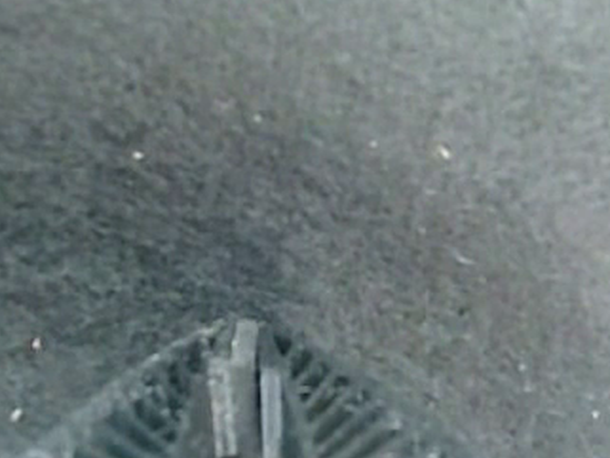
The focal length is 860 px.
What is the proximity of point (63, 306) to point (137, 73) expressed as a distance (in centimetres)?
3.6

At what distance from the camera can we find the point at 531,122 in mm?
128

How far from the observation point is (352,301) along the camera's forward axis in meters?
0.132

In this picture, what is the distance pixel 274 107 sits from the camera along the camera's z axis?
0.123m

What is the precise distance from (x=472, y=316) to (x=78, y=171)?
63 mm

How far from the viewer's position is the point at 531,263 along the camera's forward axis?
5.28 inches

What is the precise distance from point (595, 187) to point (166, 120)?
0.215ft

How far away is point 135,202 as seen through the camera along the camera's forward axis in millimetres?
123

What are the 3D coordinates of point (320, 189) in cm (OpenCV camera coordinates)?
(0.2, -0.6, 12.7)

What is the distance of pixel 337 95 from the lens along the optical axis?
0.405ft

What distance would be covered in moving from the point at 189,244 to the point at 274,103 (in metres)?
0.024

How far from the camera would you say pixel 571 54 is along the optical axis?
12.0 centimetres

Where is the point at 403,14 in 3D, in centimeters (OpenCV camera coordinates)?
(1.4, -3.1, 12.2)

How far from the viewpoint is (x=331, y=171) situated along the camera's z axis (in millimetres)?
126

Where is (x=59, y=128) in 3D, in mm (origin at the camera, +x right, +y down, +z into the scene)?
(-34, -14, 120)

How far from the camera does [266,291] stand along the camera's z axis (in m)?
0.130

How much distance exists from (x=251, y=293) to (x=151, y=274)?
15mm

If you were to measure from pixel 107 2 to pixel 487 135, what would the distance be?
0.058 metres
